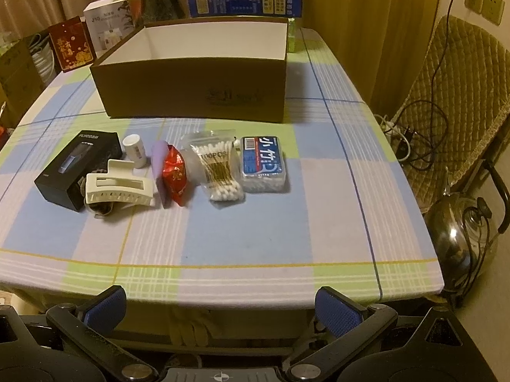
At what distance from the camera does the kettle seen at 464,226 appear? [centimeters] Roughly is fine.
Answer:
Maybe 47 centimeters.
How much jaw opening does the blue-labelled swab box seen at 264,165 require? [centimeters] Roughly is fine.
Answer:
Roughly 6 centimeters.
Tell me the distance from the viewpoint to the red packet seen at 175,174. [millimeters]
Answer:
About 345 millimeters.
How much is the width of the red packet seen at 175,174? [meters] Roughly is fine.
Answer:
Around 0.03 meters across.
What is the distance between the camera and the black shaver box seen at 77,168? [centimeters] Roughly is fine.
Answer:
That's 37 centimeters.
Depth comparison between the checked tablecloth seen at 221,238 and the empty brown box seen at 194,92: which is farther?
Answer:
It's the empty brown box.
